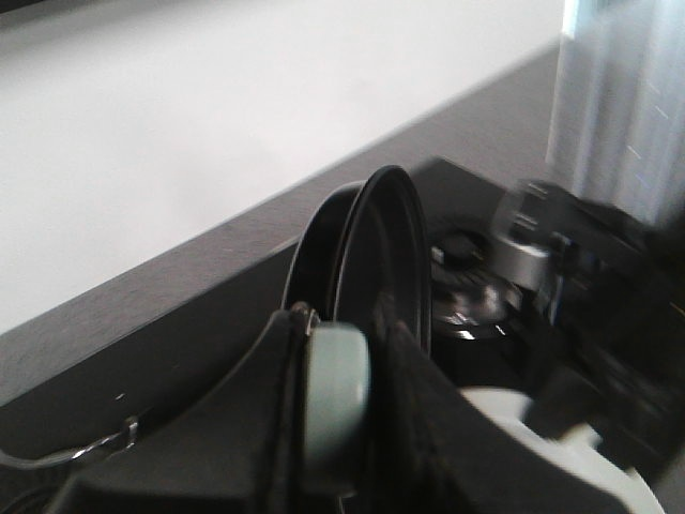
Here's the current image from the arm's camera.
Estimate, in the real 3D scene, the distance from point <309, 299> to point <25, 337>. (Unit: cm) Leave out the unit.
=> 53
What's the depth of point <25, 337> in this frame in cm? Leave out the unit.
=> 56
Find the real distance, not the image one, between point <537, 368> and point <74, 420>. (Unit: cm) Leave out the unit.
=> 40
